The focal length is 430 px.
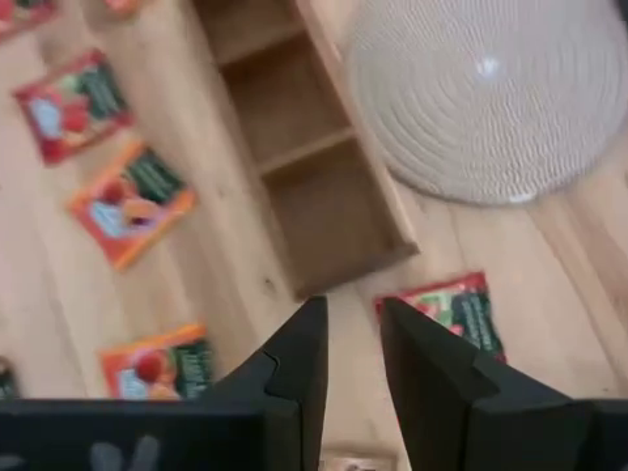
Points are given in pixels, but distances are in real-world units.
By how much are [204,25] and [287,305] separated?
21.8 centimetres

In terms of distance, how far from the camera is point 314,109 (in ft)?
1.00

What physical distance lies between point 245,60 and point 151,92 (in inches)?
3.21

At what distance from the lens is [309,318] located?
0.09m

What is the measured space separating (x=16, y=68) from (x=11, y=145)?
2.50 inches

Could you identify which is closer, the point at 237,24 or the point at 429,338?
the point at 429,338

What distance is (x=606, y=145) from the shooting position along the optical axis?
28.7 centimetres

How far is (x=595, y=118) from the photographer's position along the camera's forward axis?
290 millimetres

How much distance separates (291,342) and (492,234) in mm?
249

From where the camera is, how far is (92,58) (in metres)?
0.33

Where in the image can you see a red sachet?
(444, 312)

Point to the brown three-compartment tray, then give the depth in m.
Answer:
(288, 157), 0.257 m

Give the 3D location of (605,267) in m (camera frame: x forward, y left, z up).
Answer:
(0.283, -0.196, -0.022)

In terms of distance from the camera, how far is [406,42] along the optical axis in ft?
1.01

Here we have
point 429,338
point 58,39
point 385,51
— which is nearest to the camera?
point 429,338

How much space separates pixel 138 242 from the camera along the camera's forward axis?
302 mm

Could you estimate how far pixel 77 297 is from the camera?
0.991 feet

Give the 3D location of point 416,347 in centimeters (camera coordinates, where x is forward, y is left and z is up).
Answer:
(7.8, -1.9, -2.1)
